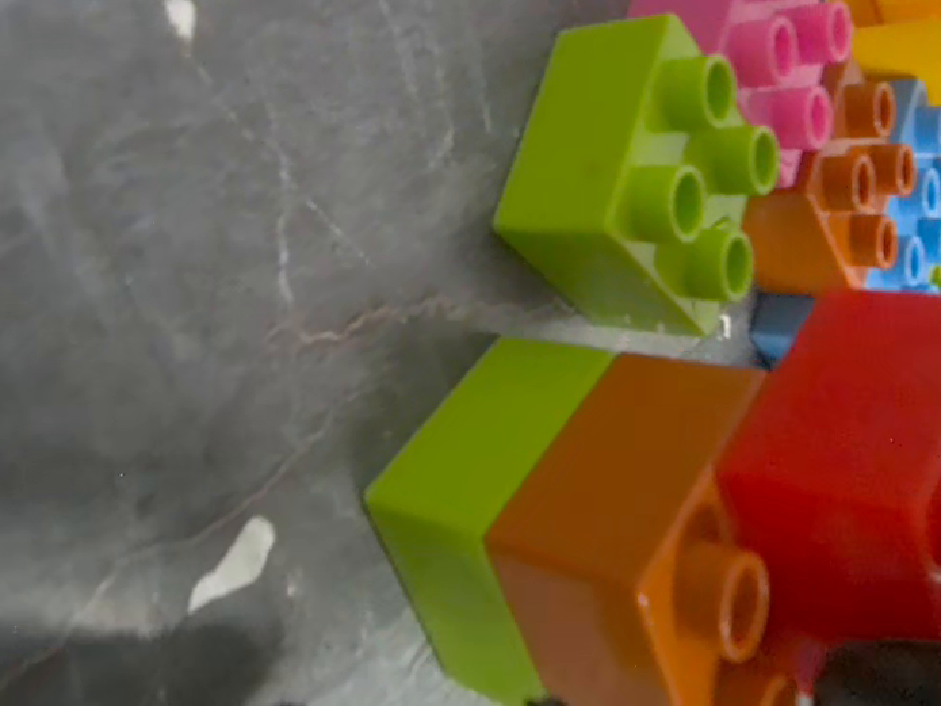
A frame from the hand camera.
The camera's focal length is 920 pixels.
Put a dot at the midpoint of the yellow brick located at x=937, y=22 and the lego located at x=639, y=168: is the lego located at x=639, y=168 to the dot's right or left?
left
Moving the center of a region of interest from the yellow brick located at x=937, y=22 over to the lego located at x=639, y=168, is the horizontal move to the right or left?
left
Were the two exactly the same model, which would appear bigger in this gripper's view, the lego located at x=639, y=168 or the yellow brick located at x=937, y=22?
the lego
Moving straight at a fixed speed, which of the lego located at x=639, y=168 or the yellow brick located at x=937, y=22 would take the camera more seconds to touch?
the yellow brick
